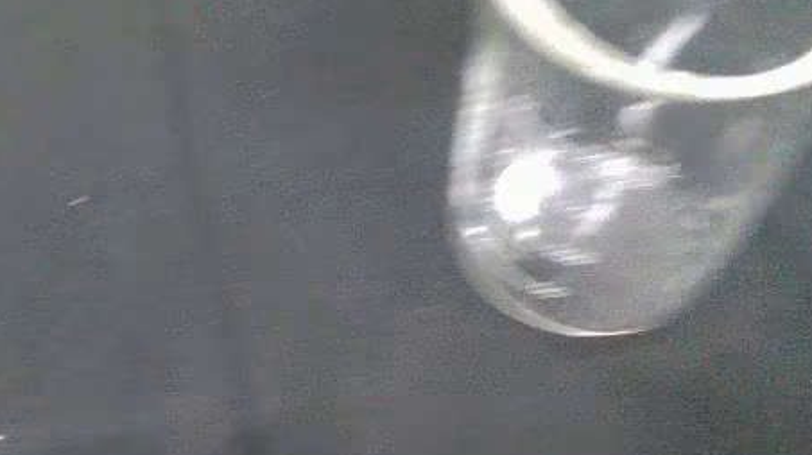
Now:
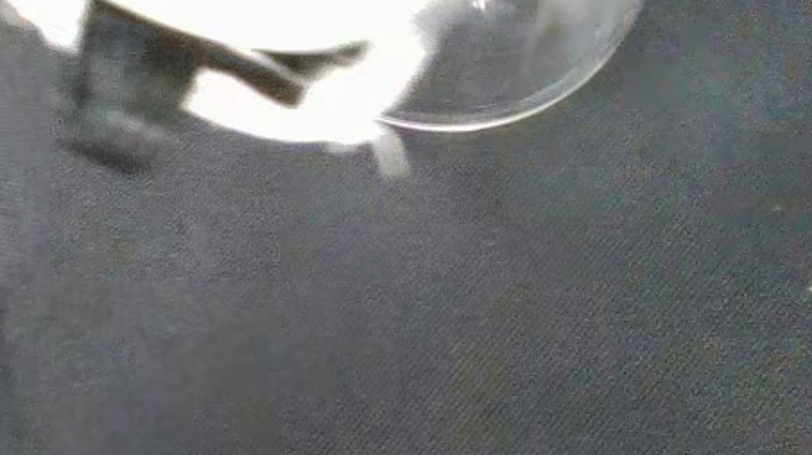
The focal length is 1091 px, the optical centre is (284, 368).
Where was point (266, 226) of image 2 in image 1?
[430, 413]
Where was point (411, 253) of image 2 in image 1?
[530, 443]
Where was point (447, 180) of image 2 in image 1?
[556, 391]
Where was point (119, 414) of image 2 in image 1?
out of view
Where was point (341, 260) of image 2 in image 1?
[481, 443]
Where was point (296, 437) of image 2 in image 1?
out of view
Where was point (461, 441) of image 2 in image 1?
out of view
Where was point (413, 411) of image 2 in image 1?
out of view
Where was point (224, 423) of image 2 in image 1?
out of view
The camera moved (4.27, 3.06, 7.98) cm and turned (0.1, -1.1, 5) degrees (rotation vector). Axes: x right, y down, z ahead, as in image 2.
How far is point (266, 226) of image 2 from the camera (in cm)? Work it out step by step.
In image 1: (430, 413)
Lens distortion: small
Without the rotation = (430, 413) rotated by (-0.1, 1.1, -5) degrees = (455, 401)
Disparity in x = 455 - 266 = 189 px
Pixels from centre = 455 - 284 = 171 px
Depth = (focal length * move right - pixels from centre * move ahead) / disparity = (1091 * 4.27 - 171 * 7.98) / 189 = (4658.57 - 1364.58) / 189 = 3293.99 / 189 = 17.4 cm
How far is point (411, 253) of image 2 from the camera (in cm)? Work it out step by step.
In image 1: (530, 443)
Lens distortion: small
Without the rotation = (530, 443) rotated by (-0.1, 1.1, -5) degrees = (558, 423)
Disparity in y = 423 - 253 = 170 px
Pixels from centre = 423 - 368 = 55 px
Depth = (focal length * move down - pixels from centre * move ahead) / disparity = (1091 * 3.06 - 55 * 7.98) / 170 = (3338.46 - 438.9) / 170 = 2899.56 / 170 = 17.1 cm
